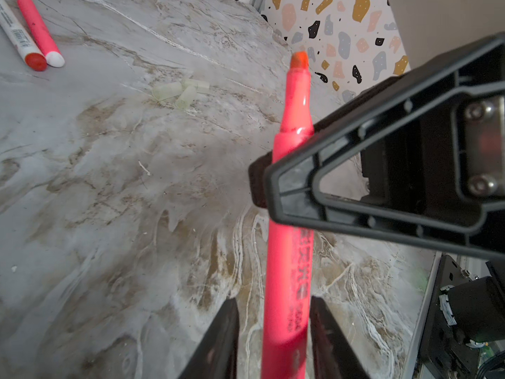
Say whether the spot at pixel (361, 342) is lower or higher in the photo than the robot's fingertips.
Lower.
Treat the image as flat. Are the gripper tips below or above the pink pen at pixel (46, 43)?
Below.
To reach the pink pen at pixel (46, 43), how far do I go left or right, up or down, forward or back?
9.3 in to the left, then 3.8 in up, then 8.7 in forward.
